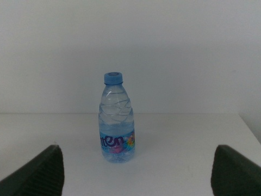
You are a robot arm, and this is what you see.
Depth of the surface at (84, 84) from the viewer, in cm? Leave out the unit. 63.9
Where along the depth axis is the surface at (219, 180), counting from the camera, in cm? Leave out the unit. 11.2
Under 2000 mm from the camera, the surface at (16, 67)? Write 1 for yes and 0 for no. 1
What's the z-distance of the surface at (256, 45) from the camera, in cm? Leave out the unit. 57.0
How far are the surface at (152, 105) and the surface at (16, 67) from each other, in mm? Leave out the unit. 371
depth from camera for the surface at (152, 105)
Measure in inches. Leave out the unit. 25.4
